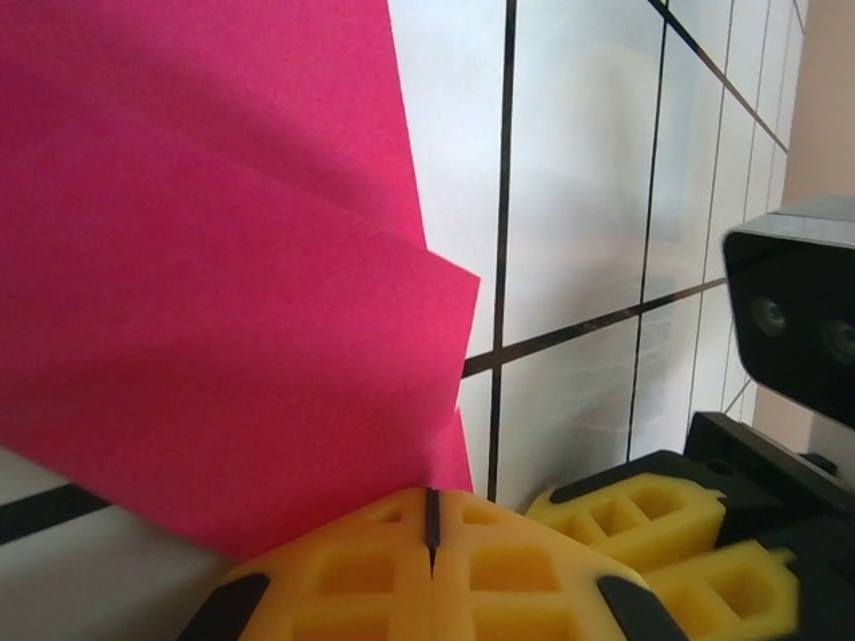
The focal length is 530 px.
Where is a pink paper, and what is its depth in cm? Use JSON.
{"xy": [230, 357], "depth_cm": 6.0}
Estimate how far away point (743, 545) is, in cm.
10.8
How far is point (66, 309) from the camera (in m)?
0.048
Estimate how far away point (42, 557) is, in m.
0.053
